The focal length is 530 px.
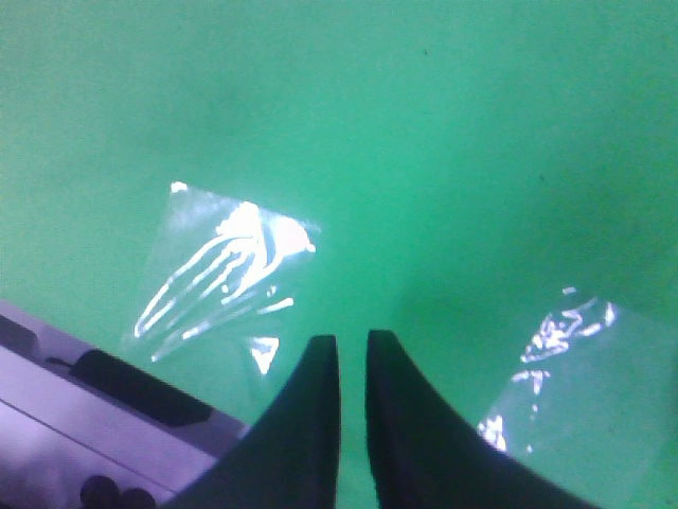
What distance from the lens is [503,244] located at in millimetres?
187

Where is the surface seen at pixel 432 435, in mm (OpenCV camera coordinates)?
(14, 29, 79)

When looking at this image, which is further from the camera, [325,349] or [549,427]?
[549,427]

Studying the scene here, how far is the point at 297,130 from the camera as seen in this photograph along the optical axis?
0.189 meters

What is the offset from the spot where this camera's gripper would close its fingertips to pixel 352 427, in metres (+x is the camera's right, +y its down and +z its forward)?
(0.005, 0.041, 0.079)

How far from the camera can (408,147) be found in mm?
186

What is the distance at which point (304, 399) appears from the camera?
0.087 meters

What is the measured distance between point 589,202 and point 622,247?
0.064 feet

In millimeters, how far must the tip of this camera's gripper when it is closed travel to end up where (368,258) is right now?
76

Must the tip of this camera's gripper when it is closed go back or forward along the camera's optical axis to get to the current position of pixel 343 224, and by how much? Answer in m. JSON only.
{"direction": "forward", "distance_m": 0.071}

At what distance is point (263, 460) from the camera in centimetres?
6.8

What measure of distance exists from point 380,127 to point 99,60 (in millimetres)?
105

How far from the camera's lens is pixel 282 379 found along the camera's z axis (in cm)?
20.1

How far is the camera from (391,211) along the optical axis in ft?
0.620

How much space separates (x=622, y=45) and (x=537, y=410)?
5.08 inches

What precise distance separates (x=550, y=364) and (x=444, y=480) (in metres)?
0.140

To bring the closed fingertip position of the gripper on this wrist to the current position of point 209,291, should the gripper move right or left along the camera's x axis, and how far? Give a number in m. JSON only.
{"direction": "left", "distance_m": 0.049}

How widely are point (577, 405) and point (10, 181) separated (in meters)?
0.226

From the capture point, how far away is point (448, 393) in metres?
0.195

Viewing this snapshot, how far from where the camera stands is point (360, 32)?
183mm

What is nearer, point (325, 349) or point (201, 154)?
point (325, 349)

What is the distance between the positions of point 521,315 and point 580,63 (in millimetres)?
88

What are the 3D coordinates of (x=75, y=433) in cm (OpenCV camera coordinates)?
(-10.4, 7.8, 21.2)

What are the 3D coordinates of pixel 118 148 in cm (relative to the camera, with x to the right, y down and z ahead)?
(-8.2, -3.2, 19.7)

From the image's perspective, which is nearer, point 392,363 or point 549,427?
point 392,363
